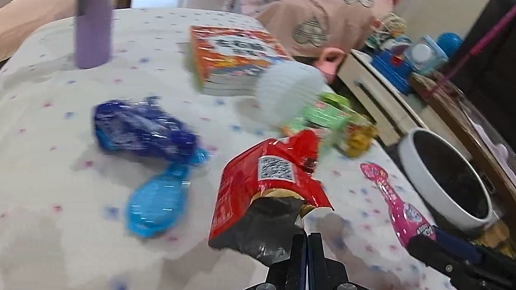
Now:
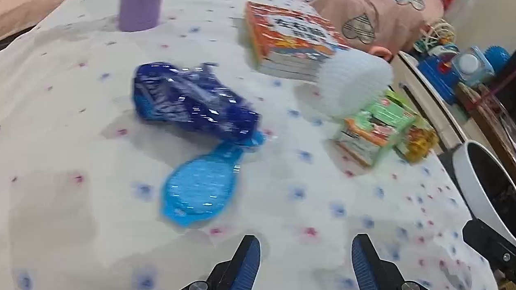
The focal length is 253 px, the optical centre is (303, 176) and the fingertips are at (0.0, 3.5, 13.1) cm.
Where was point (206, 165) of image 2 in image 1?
[159, 184]
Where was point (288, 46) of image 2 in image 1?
[227, 66]
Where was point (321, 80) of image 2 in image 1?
[259, 94]
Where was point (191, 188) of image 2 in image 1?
[149, 205]
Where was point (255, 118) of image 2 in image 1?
[194, 139]
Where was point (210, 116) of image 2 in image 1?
[158, 142]
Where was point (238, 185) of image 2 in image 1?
[189, 197]
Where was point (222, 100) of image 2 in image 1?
[166, 128]
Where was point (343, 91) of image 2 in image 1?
[279, 101]
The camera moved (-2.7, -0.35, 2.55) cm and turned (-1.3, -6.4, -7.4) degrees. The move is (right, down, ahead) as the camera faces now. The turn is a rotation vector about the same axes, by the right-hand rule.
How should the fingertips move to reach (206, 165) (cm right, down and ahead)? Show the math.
Same point in image 1: (159, 184)
Lens distortion: too large to triangulate
Depth ≈ 16.3 cm
Right of the camera ≈ -6.6 cm
Down from the camera ≈ -0.8 cm
Offset = (right, down, depth) − fingertips = (-6.6, -0.8, 16.3) − (0.0, 3.5, 13.1) = (-6.6, -4.3, 3.2) cm
Between the fingers? no
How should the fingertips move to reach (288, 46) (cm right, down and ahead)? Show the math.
Same point in image 1: (227, 66)
Lens distortion: too large to triangulate
Depth ≈ 27.3 cm
Right of the camera ≈ -1.8 cm
Down from the camera ≈ -15.5 cm
Offset = (right, down, depth) − fingertips = (-1.8, -15.5, 27.3) − (0.0, 3.5, 13.1) = (-1.8, -19.0, 14.2) cm
Between the fingers? no
